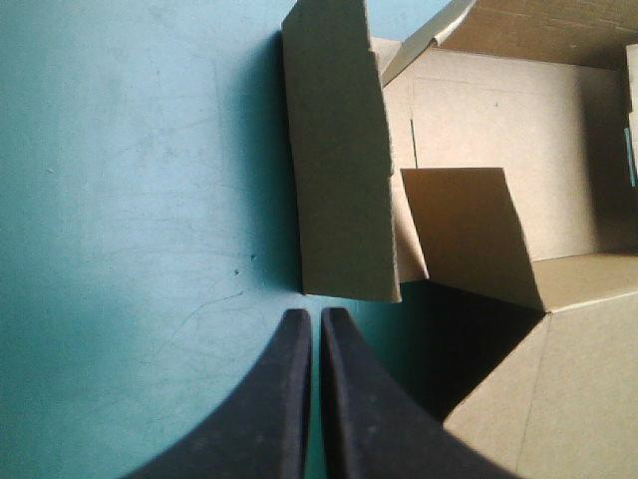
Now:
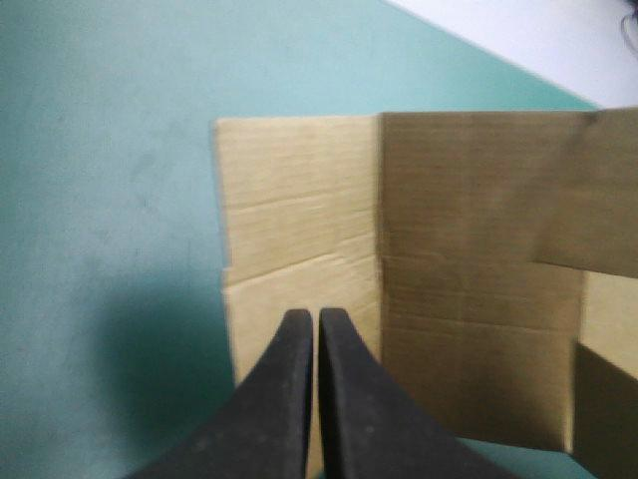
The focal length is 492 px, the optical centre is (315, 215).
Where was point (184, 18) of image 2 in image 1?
out of view
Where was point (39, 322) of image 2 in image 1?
[61, 151]
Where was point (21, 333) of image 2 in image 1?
[44, 162]
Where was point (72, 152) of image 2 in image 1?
out of view
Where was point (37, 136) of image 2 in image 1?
out of view
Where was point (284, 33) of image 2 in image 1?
out of view
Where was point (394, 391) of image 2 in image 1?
on the gripper
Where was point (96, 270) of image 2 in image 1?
[113, 95]
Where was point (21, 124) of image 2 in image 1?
out of view
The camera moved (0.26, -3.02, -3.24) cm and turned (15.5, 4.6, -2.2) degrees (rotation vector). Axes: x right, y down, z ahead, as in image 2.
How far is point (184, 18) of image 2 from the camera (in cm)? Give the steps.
Match in image 1: out of view, so can't triangulate
Estimated depth ≈ 38.9 cm
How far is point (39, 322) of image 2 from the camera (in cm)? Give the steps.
Match in image 1: (61, 151)
Lens distortion: small
Corrected for the turn = (61, 151) rotated by (-15.5, -4.6, 2.2) degrees = (9, 274)
Parallax in y = 274 - 322 = -48 px
Pixels from centre = 274 - 215 = 59 px
Depth = (focal length · move down - pixels from centre · move ahead) / parallax = (492 · (-3.02) - 59 · (-3.24)) / (-48) = (-1485.84 - (-191.16)) / (-48) = -1294.68 / (-48) = 27.0 cm
